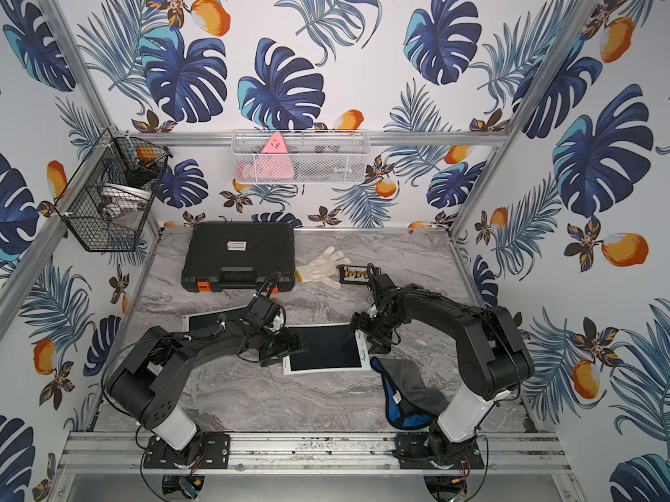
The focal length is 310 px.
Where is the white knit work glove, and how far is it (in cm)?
(324, 268), 112.1 cm
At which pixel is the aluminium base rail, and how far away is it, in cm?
(508, 454), 77.9 cm
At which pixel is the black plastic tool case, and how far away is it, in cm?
(241, 256), 107.2 cm
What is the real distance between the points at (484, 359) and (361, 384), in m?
0.433
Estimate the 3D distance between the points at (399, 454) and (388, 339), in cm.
27.2
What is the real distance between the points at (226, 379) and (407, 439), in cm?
49.3
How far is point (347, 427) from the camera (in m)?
0.801
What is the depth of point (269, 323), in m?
0.758
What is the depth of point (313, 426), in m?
0.802
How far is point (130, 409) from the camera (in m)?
0.460
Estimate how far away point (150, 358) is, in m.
0.509
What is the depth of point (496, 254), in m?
1.022
